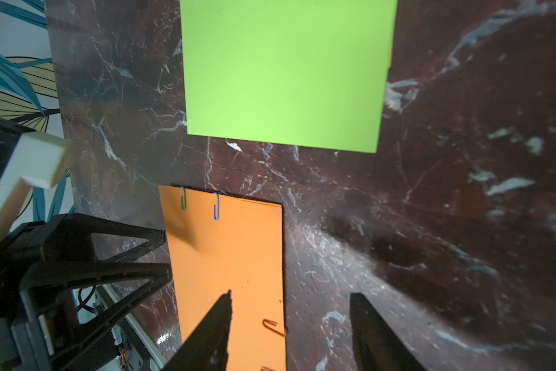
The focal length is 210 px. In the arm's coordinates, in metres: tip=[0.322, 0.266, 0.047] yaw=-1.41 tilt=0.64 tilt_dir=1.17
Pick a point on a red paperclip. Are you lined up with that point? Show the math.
Red paperclip: pixel (273, 327)
Going straight down, the gripper lands at: (323, 268)
Gap right in the image: about -0.041 m
Gap up in the image: about -0.057 m
Image right, in the arm's axes = (cos(yaw), sin(yaw)) = (cos(-1.41), sin(-1.41)) = (0.160, -0.987)
Image up, in the arm's axes = (-sin(yaw), cos(yaw)) = (0.987, 0.160)
Move = gap right * image right + gap up * image up = -0.041 * (0.160, -0.987) + (-0.057) * (0.987, 0.160) = (-0.063, 0.031) m
New position = tip + move = (0.322, 0.266) + (-0.063, 0.031) = (0.259, 0.297) m
Distance to move = sqrt((-0.063)^2 + 0.031^2) = 0.070 m
Lined up (within 0.02 m)? 0.070 >= 0.02, so no
